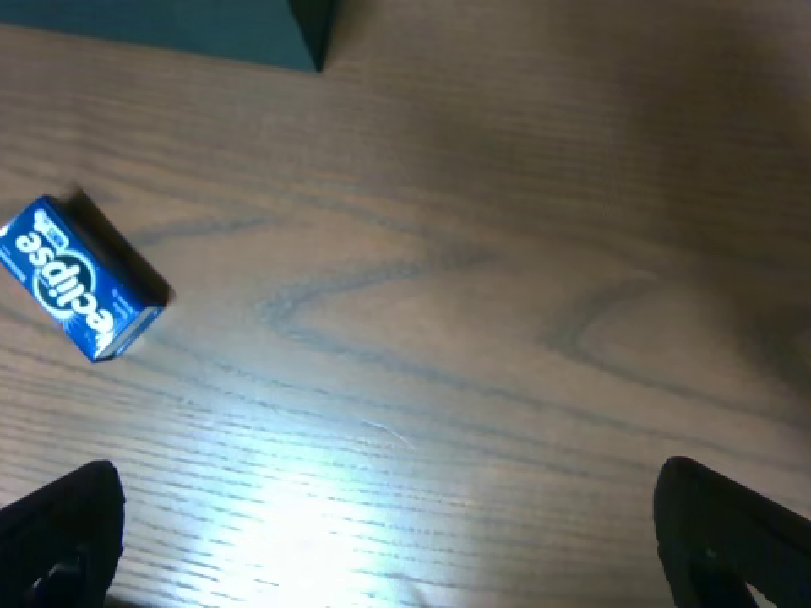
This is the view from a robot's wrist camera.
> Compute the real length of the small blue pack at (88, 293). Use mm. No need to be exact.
79
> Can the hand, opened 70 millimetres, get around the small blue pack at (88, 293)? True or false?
True.
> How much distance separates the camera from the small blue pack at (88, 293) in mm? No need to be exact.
251
